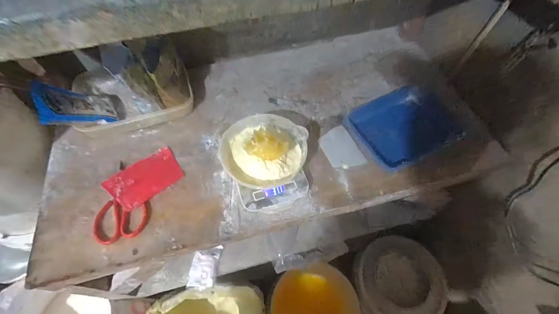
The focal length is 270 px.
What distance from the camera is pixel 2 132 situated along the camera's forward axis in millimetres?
551

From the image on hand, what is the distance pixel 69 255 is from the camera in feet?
1.666

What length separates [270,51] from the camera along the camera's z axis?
79.9cm

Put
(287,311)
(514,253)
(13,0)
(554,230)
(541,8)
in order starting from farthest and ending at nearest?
(287,311)
(514,253)
(554,230)
(541,8)
(13,0)

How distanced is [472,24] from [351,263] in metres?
0.832

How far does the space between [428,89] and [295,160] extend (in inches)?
16.06

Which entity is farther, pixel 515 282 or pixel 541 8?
pixel 515 282

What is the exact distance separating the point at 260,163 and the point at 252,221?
118mm

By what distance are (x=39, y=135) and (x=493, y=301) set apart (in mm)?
1310

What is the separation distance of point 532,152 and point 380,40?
0.482 m

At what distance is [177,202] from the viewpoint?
0.563 m

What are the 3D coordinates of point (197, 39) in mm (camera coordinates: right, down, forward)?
(-214, -308, 716)

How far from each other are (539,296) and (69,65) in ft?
4.146

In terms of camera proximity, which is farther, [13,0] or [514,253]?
[514,253]

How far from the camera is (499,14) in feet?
1.843

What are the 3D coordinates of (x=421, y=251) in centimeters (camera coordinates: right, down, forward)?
(49.1, 32.8, 94.5)

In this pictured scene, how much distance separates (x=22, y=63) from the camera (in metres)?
0.583

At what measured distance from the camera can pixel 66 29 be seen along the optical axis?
1.223 feet

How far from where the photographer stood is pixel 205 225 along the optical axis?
534 millimetres

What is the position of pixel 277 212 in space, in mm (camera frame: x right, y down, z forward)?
(-3, 112, 550)

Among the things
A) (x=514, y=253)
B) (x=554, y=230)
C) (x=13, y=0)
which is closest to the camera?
(x=13, y=0)

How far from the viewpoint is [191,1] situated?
38.3cm

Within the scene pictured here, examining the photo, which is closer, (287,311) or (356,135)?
(356,135)
